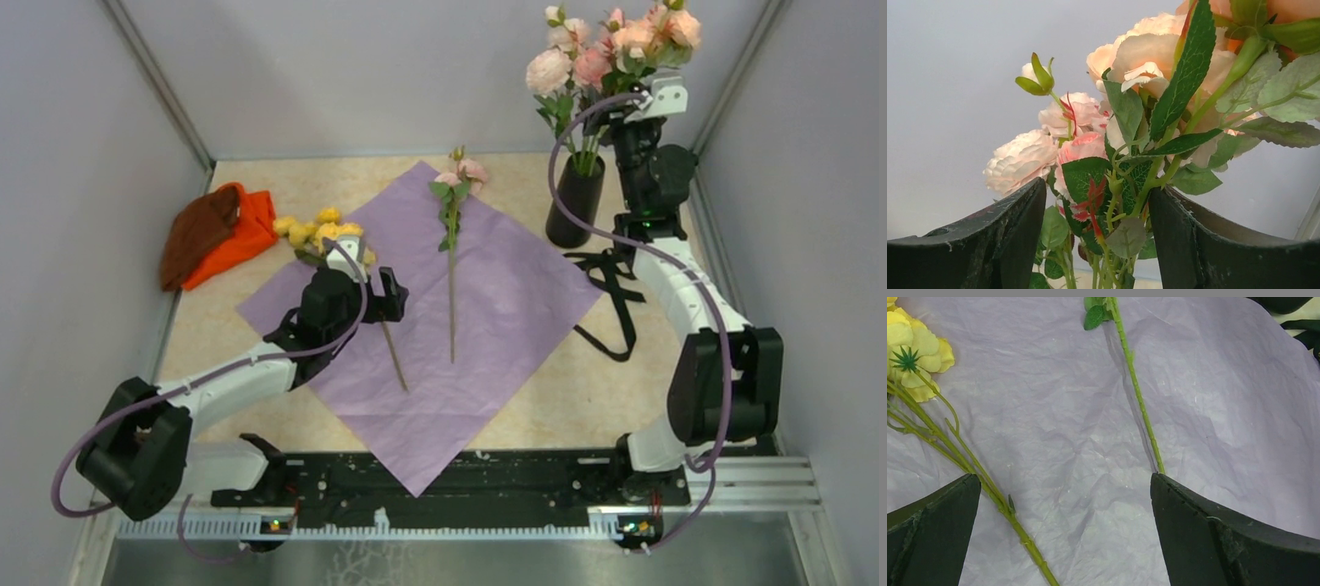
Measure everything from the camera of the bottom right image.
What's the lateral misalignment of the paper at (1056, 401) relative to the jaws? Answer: 0.007 m to the left.
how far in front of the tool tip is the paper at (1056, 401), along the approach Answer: Approximately 0.125 m.
